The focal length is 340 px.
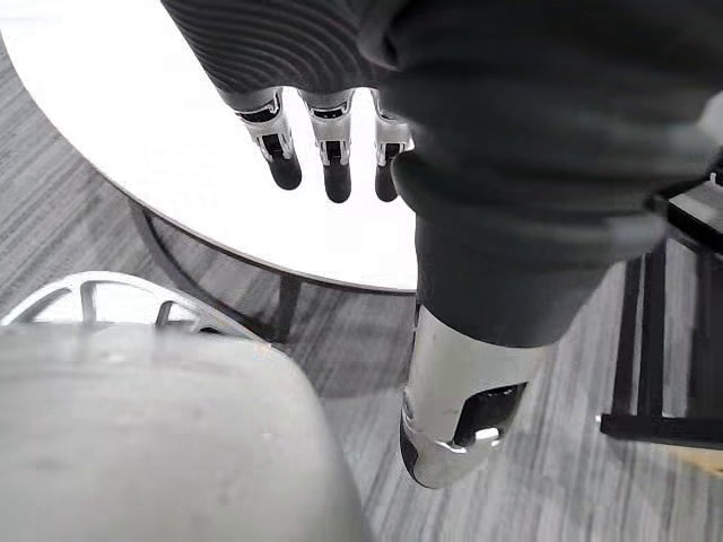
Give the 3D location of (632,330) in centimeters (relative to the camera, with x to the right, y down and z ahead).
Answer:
(59.0, 11.0, 77.0)

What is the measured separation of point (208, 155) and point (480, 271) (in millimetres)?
276

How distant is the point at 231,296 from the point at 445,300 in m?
0.61

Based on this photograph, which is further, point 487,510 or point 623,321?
point 623,321

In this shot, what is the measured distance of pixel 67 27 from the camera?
278 millimetres

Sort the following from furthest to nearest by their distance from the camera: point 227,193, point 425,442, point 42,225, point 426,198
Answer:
point 42,225 → point 227,193 → point 425,442 → point 426,198

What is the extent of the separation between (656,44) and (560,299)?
0.134ft

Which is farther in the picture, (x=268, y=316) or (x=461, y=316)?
(x=268, y=316)

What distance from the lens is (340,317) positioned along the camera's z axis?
663mm

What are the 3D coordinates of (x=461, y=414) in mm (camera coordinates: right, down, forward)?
(23, 34, 87)

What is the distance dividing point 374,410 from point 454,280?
599mm

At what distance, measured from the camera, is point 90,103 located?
0.26m

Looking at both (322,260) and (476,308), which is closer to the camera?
(476,308)

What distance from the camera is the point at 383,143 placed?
15.2 centimetres

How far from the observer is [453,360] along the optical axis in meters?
0.08

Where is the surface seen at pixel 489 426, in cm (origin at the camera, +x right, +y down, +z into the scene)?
(3.1, 3.7, 8.8)

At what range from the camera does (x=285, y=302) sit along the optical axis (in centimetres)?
64.6

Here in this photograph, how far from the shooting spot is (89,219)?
614mm

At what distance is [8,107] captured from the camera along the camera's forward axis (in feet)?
2.10

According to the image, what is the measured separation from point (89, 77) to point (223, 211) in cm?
15.7

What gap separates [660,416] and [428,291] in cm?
80.9

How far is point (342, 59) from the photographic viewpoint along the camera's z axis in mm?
75

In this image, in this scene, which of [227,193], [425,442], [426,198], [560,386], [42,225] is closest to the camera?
[426,198]
